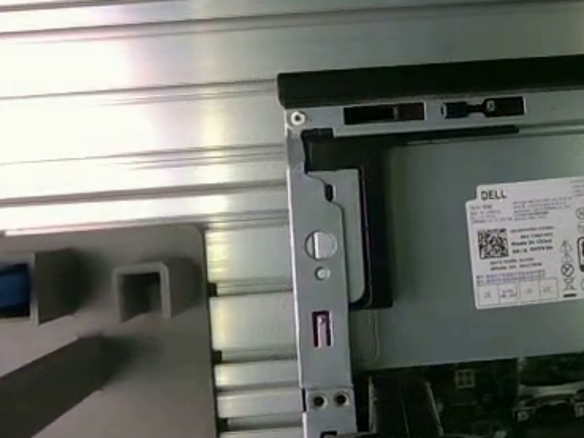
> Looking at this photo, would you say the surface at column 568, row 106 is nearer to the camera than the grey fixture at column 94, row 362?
yes
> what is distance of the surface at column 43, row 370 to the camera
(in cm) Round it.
about 31 cm
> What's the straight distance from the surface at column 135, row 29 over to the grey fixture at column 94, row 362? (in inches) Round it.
about 8 in
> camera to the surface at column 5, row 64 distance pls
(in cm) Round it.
about 39 cm
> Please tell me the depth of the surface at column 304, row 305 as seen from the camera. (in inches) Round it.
about 8 in
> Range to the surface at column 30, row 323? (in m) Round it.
about 0.34 m
